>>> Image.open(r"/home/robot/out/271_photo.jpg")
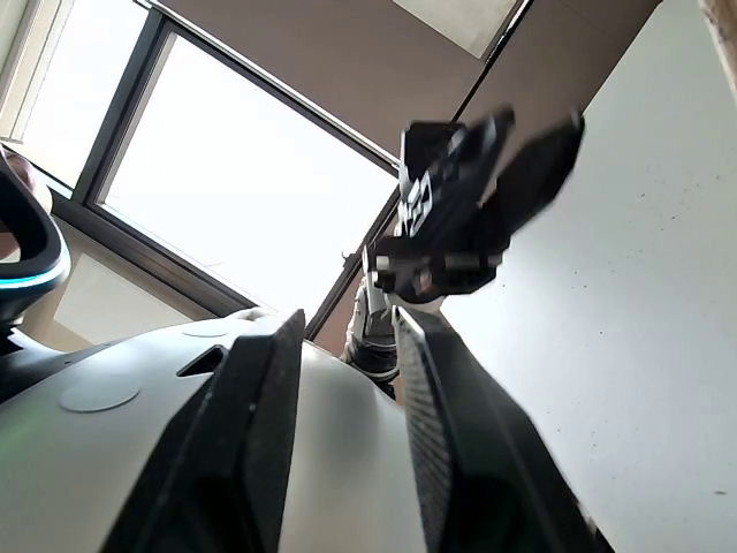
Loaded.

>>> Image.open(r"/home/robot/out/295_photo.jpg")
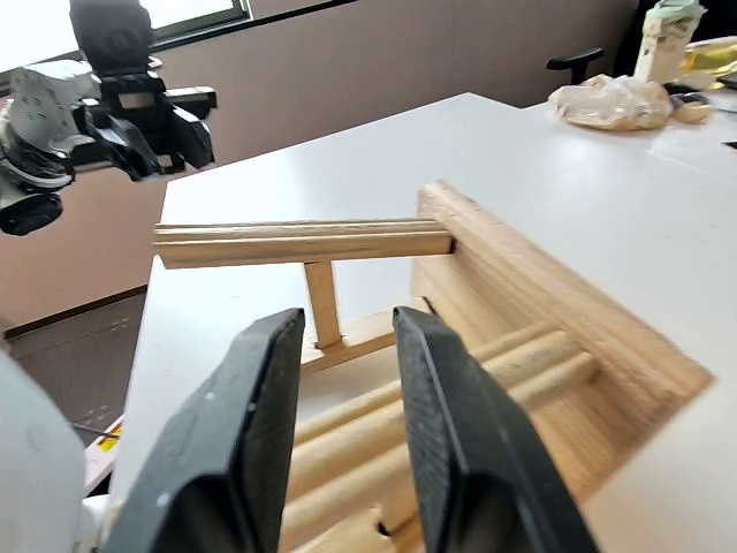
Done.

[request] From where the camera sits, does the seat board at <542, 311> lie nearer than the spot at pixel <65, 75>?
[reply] yes
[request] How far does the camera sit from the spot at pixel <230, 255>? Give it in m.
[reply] 0.18
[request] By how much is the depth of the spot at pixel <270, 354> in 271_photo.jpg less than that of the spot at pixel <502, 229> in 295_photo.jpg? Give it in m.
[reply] 0.13
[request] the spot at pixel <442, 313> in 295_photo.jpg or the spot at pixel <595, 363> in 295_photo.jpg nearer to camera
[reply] spot at pixel <595, 363> in 295_photo.jpg
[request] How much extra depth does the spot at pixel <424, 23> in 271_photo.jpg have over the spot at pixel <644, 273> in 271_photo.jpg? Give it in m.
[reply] 0.89
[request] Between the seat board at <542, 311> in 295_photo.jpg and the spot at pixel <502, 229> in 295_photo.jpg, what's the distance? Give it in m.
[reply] 0.06
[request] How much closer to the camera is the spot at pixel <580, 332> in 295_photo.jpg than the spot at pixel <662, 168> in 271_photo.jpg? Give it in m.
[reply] 0.26
